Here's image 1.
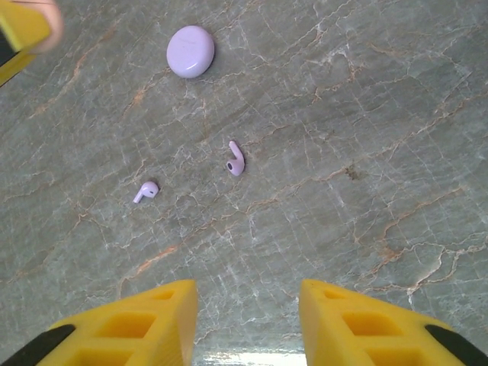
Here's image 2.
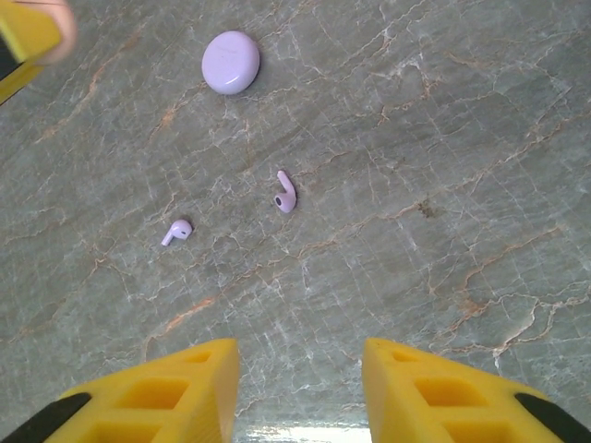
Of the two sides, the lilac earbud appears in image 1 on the left.
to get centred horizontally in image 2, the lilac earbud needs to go right.
